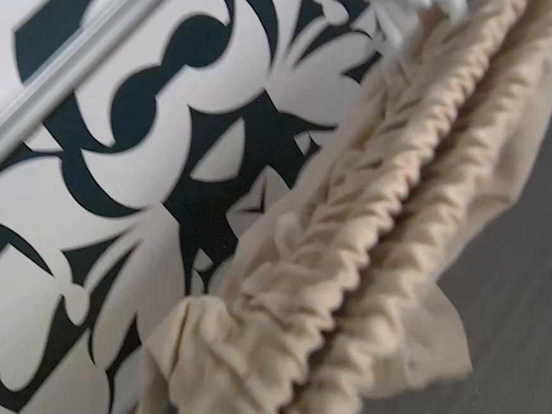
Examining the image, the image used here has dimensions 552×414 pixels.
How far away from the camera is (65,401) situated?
59.0 centimetres

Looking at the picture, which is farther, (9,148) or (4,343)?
(4,343)

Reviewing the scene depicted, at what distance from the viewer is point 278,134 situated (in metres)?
0.706

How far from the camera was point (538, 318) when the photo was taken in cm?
50.9

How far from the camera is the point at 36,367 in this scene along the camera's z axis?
1.786 feet

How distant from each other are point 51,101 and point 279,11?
36.3cm

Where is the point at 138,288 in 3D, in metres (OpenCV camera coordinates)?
(-0.208, 0.114, 0.617)

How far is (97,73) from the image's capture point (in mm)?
475

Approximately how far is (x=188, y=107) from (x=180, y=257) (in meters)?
0.218

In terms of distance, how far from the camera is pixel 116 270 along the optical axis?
0.583 m

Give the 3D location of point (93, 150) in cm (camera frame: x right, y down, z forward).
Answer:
(-23.3, -6.8, 50.3)

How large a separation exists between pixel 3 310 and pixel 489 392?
0.550 m

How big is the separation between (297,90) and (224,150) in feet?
0.523

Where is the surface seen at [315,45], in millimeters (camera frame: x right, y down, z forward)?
(59, -246, 699)

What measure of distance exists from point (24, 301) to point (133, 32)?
350 millimetres

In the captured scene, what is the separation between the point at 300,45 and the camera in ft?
2.221

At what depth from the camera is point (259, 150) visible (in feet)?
2.260

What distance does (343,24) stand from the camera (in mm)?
723

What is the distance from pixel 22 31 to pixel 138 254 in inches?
12.49
